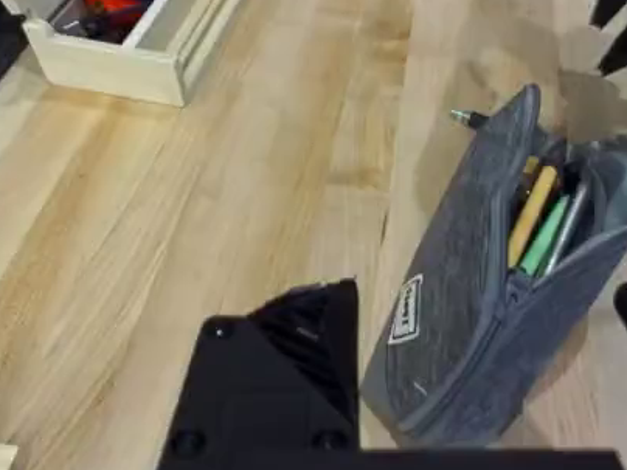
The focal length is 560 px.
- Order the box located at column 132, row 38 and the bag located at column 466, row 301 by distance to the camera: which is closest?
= bag
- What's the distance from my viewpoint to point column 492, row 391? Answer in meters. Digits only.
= 0.267
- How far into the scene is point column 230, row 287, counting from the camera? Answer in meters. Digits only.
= 0.357
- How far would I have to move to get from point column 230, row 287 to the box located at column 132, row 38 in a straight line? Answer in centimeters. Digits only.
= 21.3
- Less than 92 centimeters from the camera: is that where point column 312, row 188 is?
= yep
